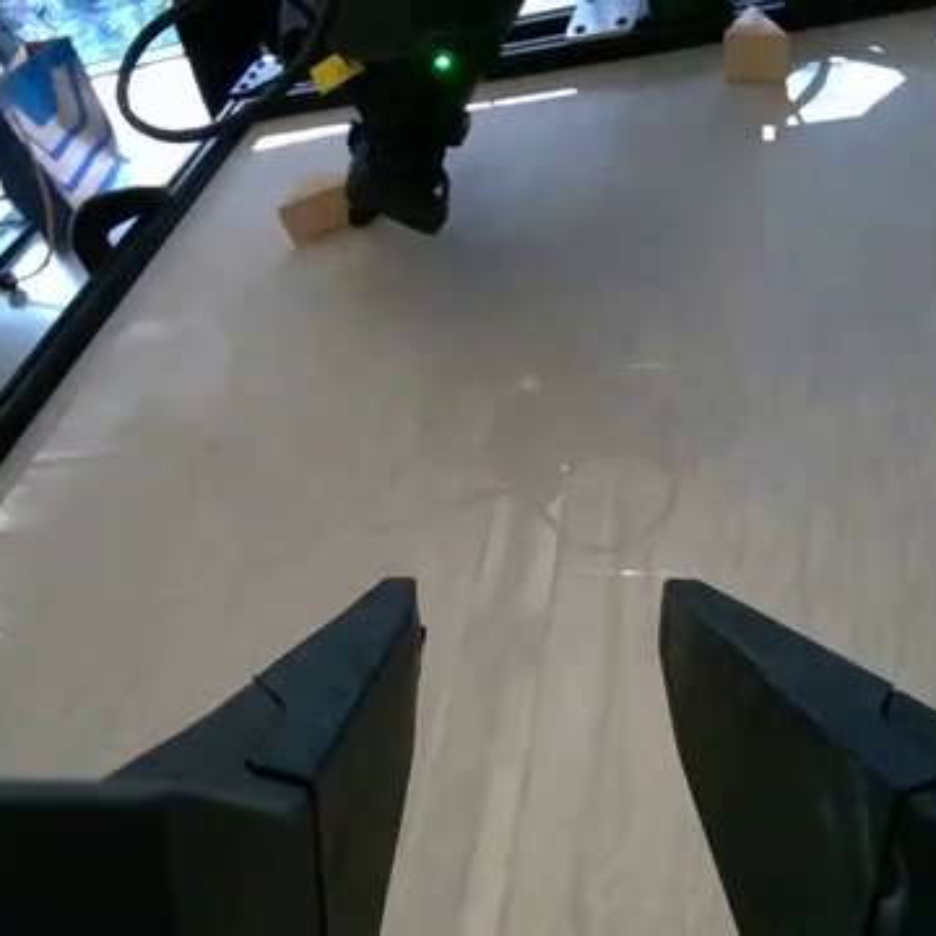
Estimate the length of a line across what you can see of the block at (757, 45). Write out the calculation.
Actual span ≈ 3.9 cm
Opposite edges: (724, 45), (789, 45)
Span in the image = 789 - 724 = 65 px
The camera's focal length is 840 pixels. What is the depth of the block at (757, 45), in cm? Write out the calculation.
Depth = focal length · actual span / span in the image = 840 · 3.9 / 65 = 50.4 cm
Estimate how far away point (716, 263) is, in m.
0.434
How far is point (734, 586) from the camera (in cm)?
31.1
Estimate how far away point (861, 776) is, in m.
0.060
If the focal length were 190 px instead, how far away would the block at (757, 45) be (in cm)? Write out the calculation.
Depth = focal length · actual span / span in the image = 190 · 3.9 / 65 = 11.4 cm
